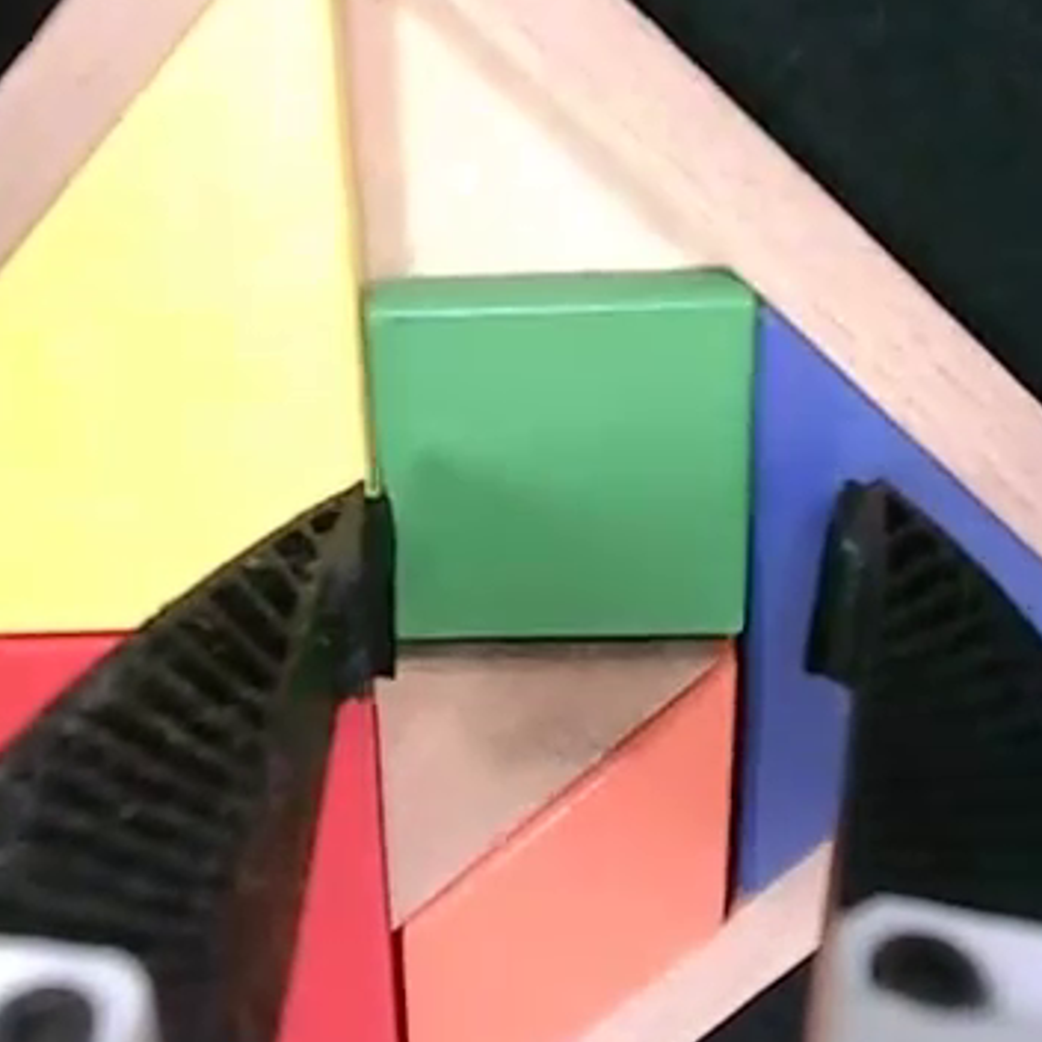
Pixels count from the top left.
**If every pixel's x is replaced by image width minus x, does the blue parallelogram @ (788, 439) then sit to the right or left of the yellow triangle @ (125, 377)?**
left

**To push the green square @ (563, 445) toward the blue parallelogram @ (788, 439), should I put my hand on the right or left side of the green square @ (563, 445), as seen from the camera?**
left

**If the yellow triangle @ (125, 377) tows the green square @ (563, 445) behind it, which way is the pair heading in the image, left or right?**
left

